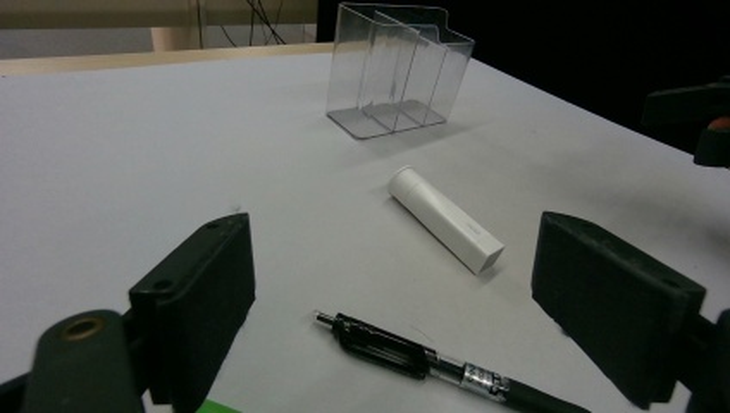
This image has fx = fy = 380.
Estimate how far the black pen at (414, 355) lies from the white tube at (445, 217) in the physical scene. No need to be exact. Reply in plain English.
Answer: Straight-line distance, the white tube at (445, 217) to the black pen at (414, 355): 10 cm.
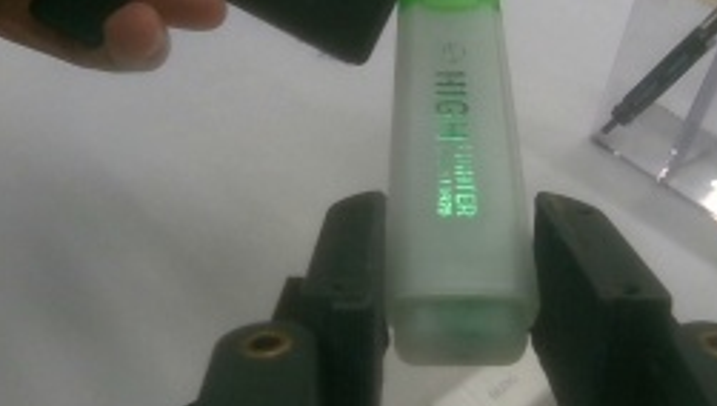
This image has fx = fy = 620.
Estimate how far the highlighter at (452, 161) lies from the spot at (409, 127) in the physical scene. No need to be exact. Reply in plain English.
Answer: Straight-line distance, the spot at (409, 127) to the highlighter at (452, 161): 1 cm.
